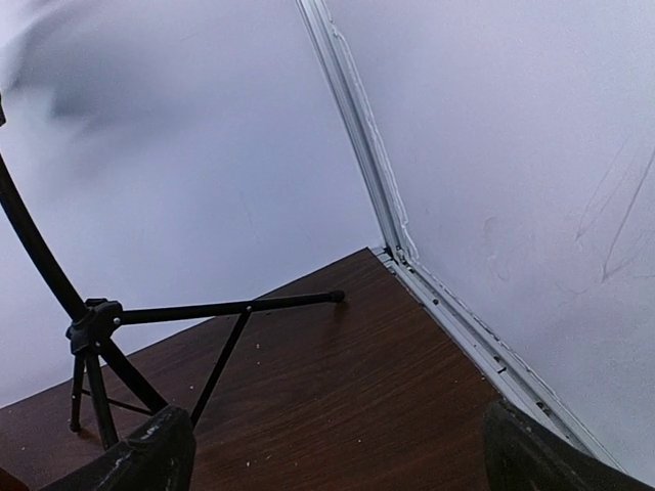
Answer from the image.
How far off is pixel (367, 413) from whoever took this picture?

~0.308 meters

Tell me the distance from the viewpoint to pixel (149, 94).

~0.437 meters

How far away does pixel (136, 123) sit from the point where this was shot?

~0.446 meters

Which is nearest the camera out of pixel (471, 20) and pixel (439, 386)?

pixel (471, 20)

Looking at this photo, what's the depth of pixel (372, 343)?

~0.394 meters

